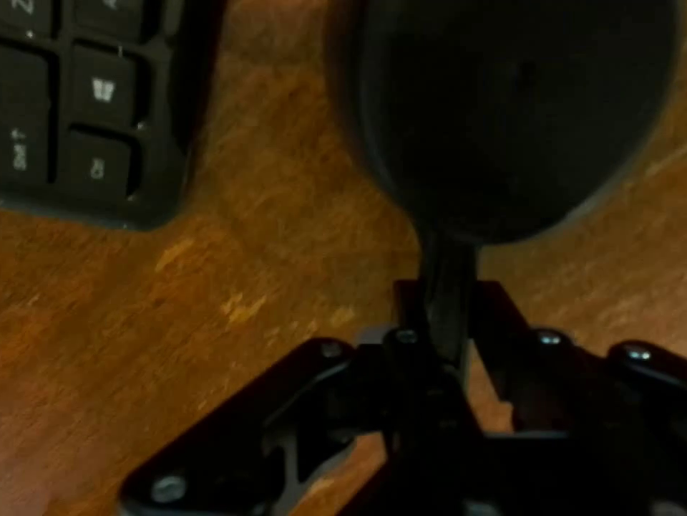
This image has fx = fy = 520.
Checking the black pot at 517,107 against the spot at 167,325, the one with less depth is the black pot at 517,107.
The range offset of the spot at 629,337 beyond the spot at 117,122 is three inches.
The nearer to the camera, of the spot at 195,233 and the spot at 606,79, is the spot at 606,79.
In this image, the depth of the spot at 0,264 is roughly eight inches.
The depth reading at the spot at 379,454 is ten inches.
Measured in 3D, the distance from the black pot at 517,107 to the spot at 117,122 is four inches.
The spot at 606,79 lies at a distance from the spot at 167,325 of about seven inches.
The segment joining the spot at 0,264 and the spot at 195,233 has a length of three inches.
